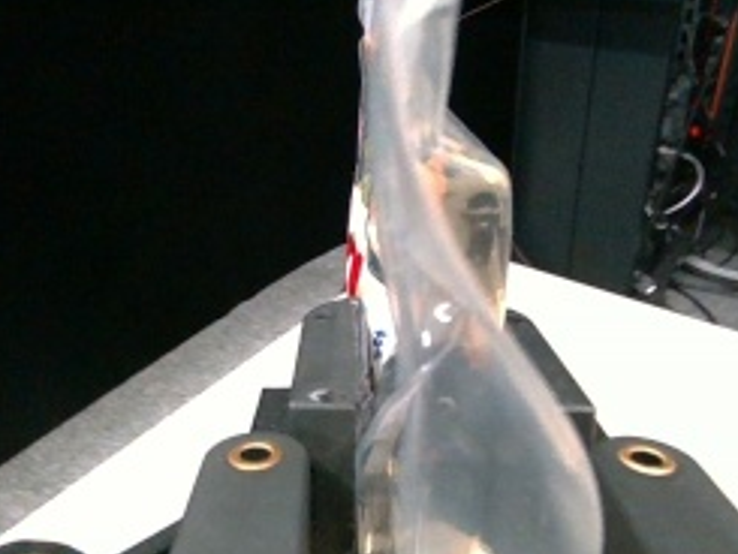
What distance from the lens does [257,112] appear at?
1113 mm

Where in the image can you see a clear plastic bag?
(447, 395)

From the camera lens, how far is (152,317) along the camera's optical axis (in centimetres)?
107.2

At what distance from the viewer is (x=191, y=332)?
1.157m

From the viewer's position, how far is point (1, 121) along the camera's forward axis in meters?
0.787

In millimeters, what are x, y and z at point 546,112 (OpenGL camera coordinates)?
(322, 298, -1215)

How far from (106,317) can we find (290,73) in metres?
0.519

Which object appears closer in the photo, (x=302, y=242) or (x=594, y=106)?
(x=594, y=106)

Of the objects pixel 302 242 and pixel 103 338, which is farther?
pixel 302 242

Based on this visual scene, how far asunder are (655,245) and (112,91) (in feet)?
3.801

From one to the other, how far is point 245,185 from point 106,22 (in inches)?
14.07

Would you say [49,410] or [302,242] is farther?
[302,242]

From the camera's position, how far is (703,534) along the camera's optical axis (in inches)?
2.41

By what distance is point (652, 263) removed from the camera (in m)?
1.456

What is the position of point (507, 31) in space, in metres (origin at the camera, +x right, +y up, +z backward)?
(0.241, 0.428, -1.168)

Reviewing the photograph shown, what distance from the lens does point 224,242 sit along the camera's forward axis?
1.147 metres

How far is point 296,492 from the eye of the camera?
6.7 cm

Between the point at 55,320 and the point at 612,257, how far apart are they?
3.294 feet
